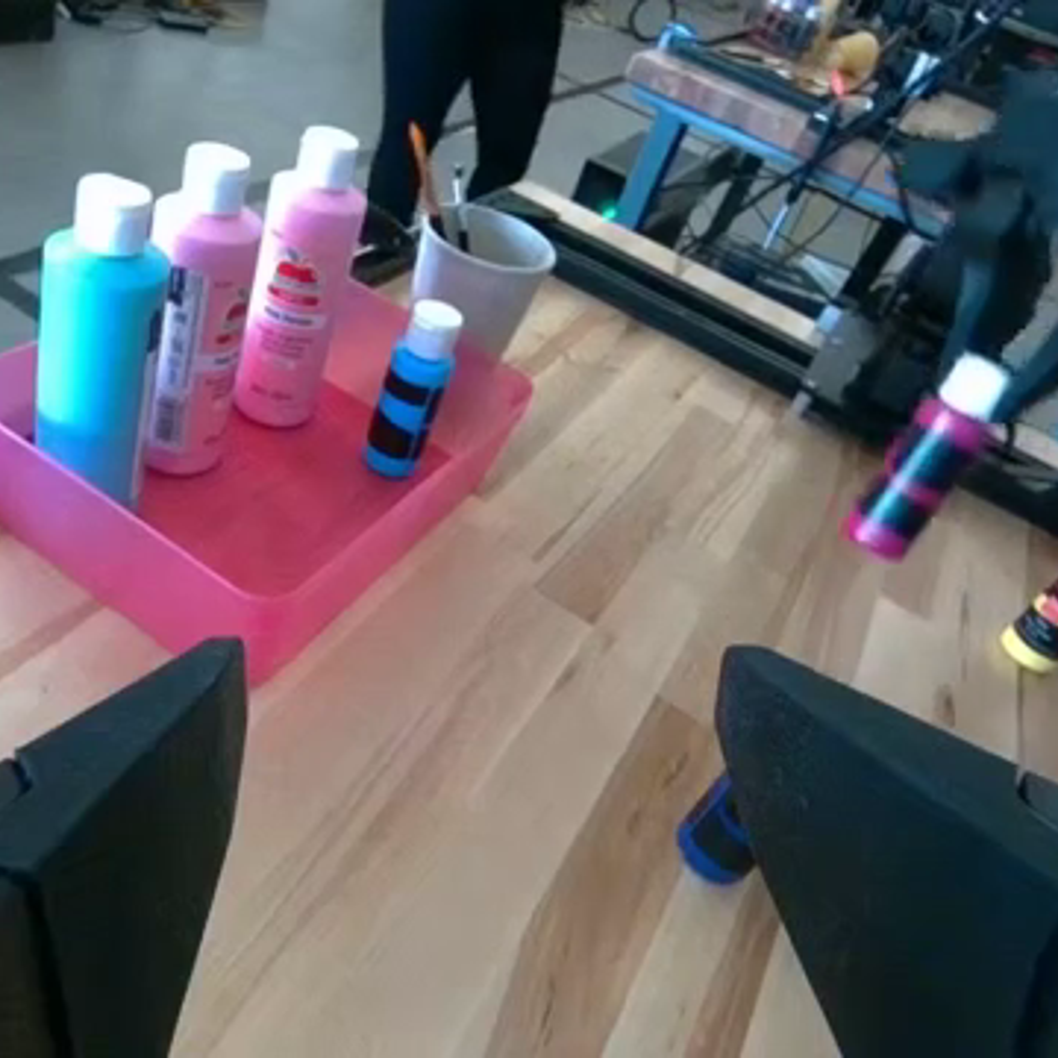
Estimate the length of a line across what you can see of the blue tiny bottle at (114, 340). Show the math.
True span ≈ 4.7 cm
Opposite edges: (39, 330), (156, 346)
Apparent span = √((156 - 39)² + (346 - 330)²) = 118 px
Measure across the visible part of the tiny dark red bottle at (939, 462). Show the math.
True span ≈ 3.1 cm
Opposite edges: (902, 436), (960, 477)
Apparent span = √((960 - 902)² + (477 - 436)²) = 71 px
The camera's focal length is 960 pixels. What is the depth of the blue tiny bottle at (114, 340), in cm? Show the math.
Distance = focal length · true span / apparent span = 960 · 4.7 / 118 = 38.2 cm
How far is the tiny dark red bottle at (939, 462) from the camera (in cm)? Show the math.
Distance = focal length · true span / apparent span = 960 · 3.1 / 71 = 41.9 cm
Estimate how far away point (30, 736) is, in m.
0.37
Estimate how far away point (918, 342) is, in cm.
71.3
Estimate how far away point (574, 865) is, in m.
0.39
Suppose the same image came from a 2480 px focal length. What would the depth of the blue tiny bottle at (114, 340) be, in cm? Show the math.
Distance = focal length · true span / apparent span = 2480 · 4.7 / 118 = 98.8 cm
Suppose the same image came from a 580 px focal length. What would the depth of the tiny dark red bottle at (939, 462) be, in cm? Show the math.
Distance = focal length · true span / apparent span = 580 · 3.1 / 71 = 25.3 cm
